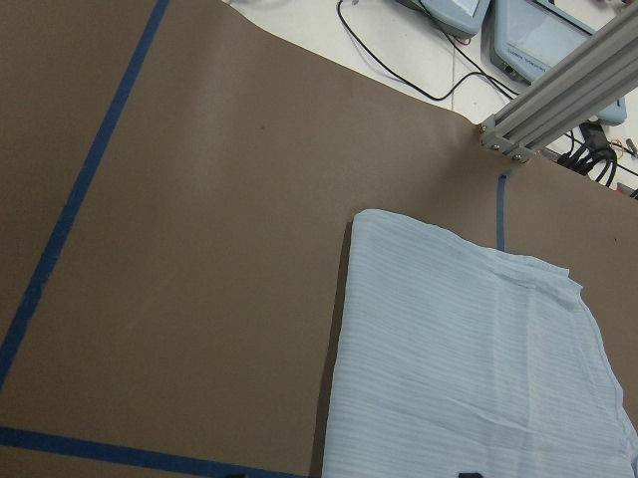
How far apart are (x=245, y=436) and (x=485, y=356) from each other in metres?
0.237

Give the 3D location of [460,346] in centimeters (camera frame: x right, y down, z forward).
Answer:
(13.0, 9.6, 42.8)

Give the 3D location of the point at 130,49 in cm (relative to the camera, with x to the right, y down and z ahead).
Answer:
(-16.5, -16.8, 40.4)

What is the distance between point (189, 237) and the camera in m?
0.365

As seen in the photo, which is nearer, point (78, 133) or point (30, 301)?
point (30, 301)

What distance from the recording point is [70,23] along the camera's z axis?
391 mm

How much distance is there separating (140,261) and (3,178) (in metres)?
0.110

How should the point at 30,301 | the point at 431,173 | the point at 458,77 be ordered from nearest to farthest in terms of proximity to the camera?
the point at 30,301
the point at 431,173
the point at 458,77

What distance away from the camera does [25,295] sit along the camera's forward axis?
1.006 feet

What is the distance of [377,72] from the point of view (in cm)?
67.3

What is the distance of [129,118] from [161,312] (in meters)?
0.165

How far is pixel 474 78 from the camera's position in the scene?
75.7cm

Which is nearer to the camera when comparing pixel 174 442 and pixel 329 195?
pixel 174 442

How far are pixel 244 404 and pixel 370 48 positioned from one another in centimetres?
54.9

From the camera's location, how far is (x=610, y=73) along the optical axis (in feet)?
1.379

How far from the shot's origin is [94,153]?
1.178 ft

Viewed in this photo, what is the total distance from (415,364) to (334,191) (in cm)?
17.3

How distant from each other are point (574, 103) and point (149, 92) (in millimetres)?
405

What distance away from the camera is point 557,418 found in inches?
17.40

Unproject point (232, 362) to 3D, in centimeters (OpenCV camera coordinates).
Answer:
(-6.4, 9.0, 34.3)

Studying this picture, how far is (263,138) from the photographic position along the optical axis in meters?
0.427

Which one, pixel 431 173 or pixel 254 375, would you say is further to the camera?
pixel 431 173

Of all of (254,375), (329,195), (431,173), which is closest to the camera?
(254,375)
